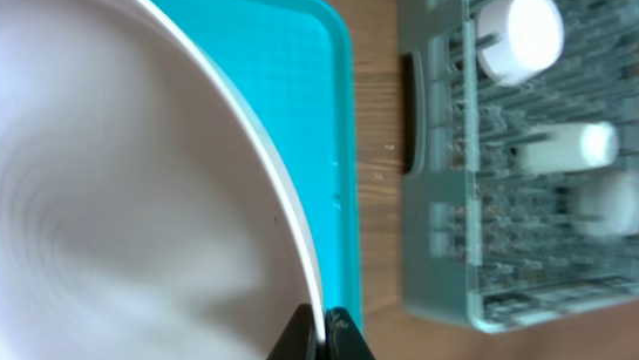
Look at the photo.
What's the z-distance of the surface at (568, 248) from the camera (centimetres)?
61 cm.
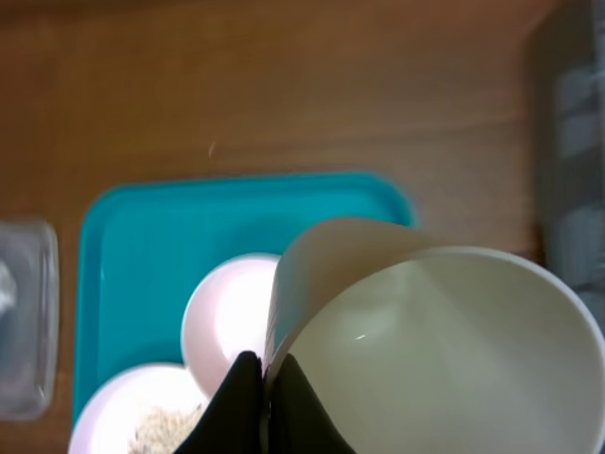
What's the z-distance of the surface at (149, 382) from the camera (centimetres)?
35 cm.
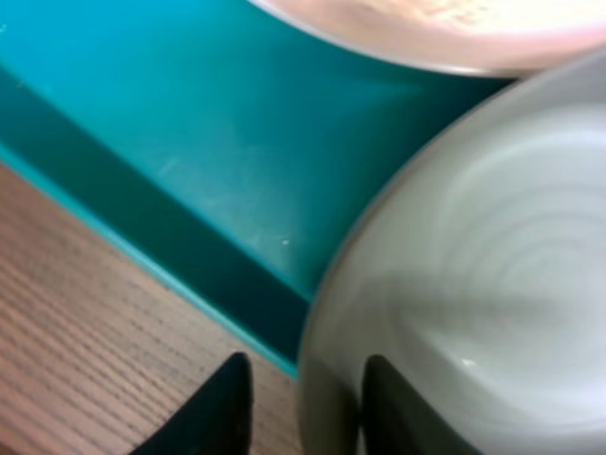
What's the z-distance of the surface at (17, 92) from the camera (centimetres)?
11 cm.
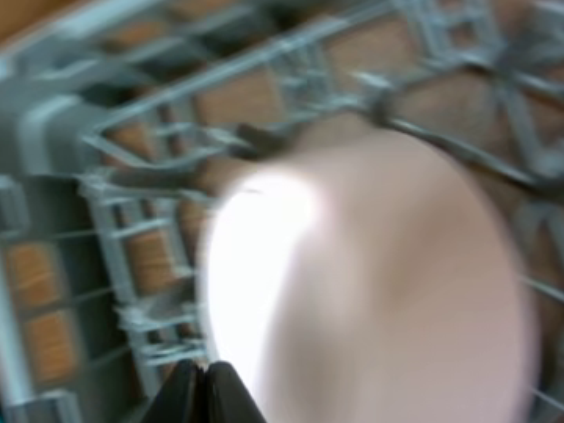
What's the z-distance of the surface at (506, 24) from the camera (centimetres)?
23 cm.
